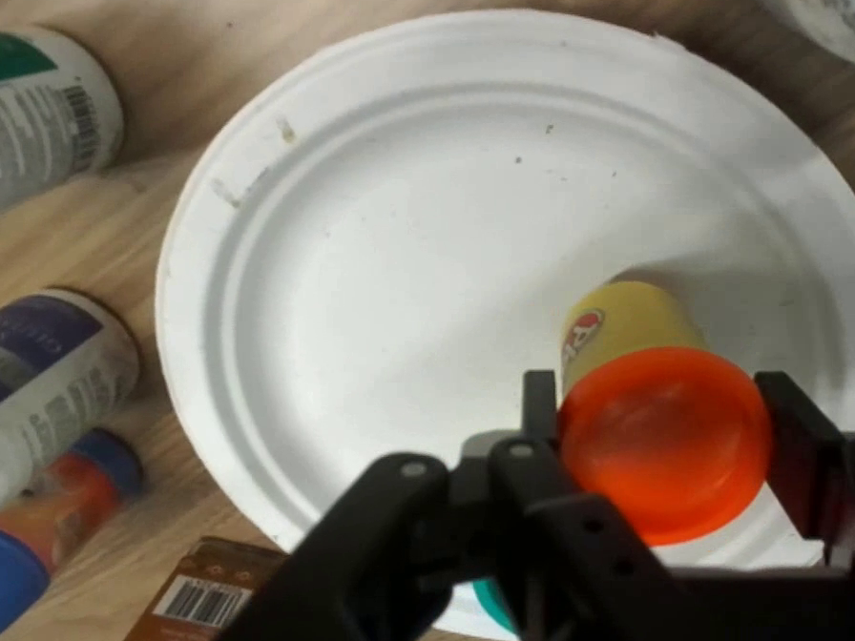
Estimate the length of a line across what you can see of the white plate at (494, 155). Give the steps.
Actual size ≈ 19.3 cm
Opposite edges: (158, 320), (850, 191)
Size in pixels = √((850 − 158)² + (320 − 191)²) = 704 px
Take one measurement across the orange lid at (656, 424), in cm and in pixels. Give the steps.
Actual size ≈ 4.5 cm
Opposite edges: (594, 370), (749, 503)
Size in pixels = √((749 − 594)² + (503 − 370)²) = 204 px
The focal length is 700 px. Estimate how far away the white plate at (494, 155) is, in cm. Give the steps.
Depth = focal length × actual size / size in pixels = 700 × 19.3 / 704 = 19.2 cm
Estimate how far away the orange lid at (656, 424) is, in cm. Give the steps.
Depth = focal length × actual size / size in pixels = 700 × 4.5 / 204 = 15.4 cm
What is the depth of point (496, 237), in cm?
20.2
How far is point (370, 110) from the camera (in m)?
0.17
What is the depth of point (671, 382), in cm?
14.9
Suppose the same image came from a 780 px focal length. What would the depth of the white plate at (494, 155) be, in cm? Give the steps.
Depth = focal length × actual size / size in pixels = 780 × 19.3 / 704 = 21.4 cm
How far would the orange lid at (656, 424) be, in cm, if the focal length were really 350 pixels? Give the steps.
Depth = focal length × actual size / size in pixels = 350 × 4.5 / 204 = 7.7 cm
